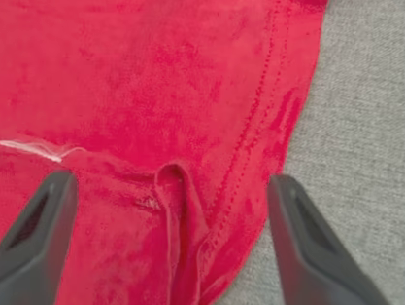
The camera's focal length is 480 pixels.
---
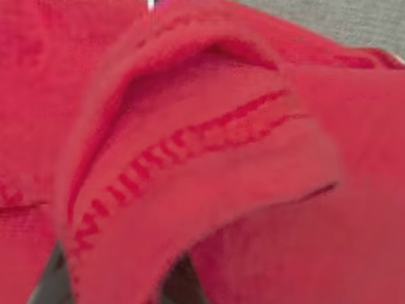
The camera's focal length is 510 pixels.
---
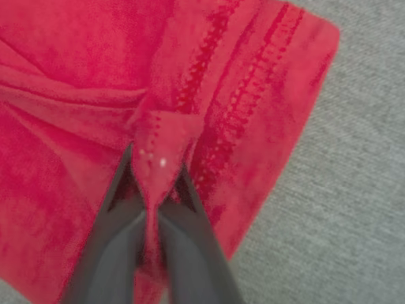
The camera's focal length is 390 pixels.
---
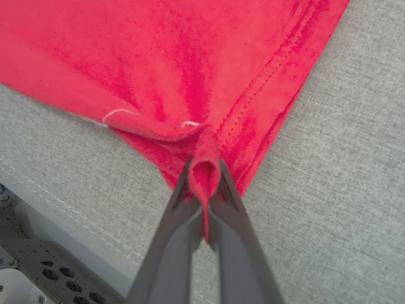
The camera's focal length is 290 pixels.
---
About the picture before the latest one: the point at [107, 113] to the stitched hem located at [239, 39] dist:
4.4 cm
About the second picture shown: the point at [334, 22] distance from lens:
18.3 cm
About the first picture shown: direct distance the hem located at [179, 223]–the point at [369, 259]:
5.8 cm
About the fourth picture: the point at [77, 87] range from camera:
16.2 cm
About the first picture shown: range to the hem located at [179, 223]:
15.1 cm
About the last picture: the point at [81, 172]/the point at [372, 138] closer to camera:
The point at [372, 138]
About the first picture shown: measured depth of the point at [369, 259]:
14.8 cm
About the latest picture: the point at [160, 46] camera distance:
15.9 cm
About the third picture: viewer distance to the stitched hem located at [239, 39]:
10.1 cm
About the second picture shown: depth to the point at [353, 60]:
17.5 cm
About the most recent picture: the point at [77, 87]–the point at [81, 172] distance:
4.9 cm
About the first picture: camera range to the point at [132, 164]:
16.2 cm
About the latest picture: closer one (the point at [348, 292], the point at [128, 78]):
The point at [348, 292]
